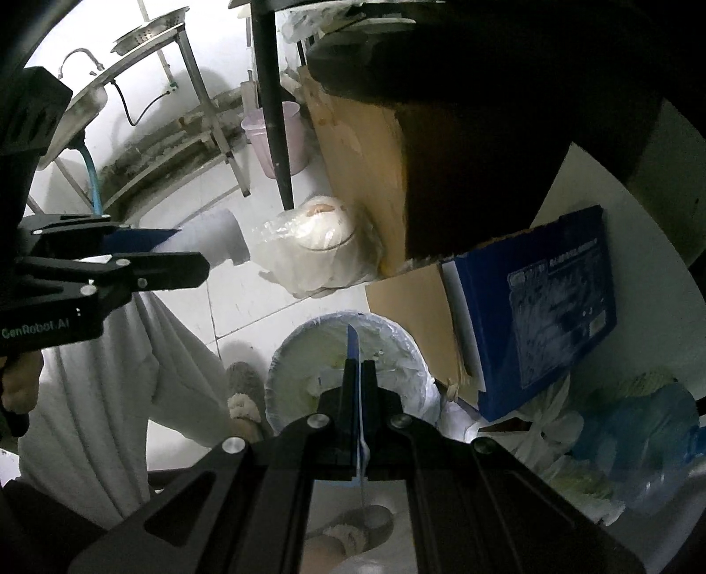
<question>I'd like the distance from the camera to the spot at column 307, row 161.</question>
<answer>102.1 centimetres</answer>
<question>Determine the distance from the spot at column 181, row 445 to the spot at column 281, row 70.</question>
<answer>165.7 centimetres</answer>
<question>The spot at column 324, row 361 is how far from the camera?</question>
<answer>47.3 centimetres</answer>
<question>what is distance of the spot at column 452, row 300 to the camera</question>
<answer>24.0 centimetres</answer>
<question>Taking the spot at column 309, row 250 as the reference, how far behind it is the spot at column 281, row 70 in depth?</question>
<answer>42.8 centimetres</answer>
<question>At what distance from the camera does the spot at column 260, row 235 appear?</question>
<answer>55.9 centimetres</answer>
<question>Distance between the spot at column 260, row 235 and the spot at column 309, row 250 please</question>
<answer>11.6 centimetres</answer>
